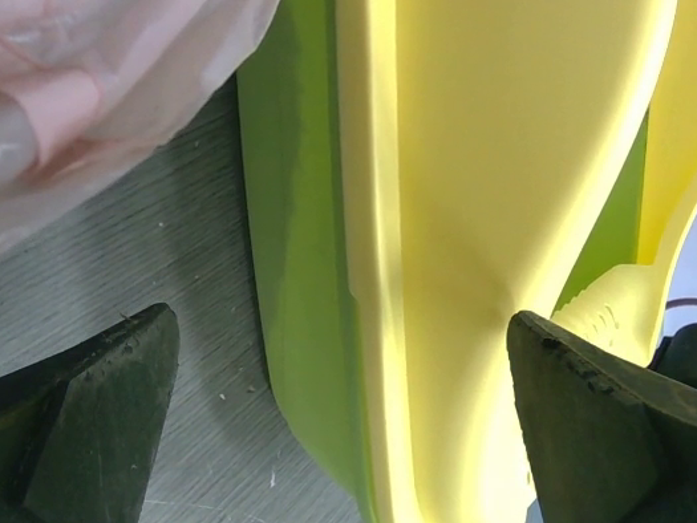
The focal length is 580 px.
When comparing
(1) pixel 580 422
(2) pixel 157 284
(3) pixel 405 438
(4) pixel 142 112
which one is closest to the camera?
(4) pixel 142 112

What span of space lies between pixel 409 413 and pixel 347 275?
0.05m

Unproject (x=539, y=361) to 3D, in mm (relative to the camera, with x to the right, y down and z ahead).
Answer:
(41, 22, 123)

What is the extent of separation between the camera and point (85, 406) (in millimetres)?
97

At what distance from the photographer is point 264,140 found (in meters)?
0.20

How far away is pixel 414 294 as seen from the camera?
0.555ft

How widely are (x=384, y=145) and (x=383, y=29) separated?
3.0 centimetres

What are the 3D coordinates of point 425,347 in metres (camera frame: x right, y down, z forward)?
(0.023, 0.026, 0.172)

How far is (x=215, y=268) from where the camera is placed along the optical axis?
224 millimetres

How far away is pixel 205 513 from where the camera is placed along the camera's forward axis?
23.8cm

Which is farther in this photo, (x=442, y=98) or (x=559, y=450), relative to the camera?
(x=442, y=98)

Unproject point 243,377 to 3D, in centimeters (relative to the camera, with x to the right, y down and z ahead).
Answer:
(-4.4, 4.9, 24.2)

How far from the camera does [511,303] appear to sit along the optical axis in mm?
163

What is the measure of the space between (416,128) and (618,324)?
227 mm

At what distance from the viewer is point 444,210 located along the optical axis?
0.531 ft

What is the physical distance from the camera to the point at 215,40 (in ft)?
0.21

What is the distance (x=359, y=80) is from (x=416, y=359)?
0.08 meters

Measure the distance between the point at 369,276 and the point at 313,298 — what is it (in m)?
0.03

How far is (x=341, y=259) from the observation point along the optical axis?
0.17 meters

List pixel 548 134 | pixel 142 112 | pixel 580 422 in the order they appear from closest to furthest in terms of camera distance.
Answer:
pixel 142 112 < pixel 580 422 < pixel 548 134

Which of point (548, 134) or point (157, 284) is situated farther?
point (157, 284)

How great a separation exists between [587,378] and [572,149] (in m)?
0.07

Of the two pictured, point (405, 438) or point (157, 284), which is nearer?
point (405, 438)
